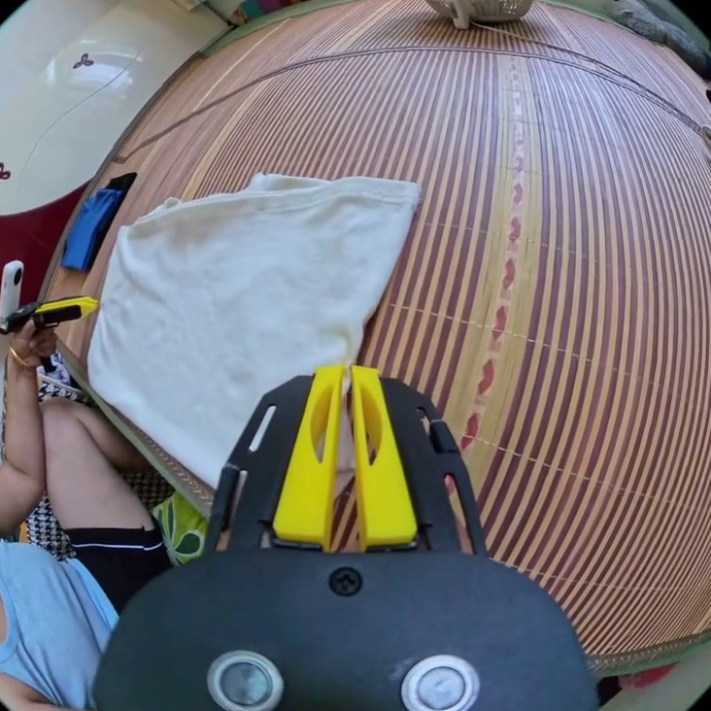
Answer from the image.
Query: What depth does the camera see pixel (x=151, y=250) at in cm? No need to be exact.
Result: 47 centimeters
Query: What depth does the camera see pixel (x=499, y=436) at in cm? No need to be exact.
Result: 23 centimeters
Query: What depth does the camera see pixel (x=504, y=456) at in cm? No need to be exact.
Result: 22 centimeters
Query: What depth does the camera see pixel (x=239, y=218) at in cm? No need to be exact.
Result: 38 centimeters
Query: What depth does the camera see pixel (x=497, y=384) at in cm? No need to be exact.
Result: 24 centimeters
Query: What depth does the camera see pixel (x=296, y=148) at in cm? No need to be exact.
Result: 39 centimeters
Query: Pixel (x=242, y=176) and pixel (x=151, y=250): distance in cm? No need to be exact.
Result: 26 centimeters
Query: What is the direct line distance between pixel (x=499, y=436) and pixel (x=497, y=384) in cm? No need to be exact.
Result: 5 centimeters
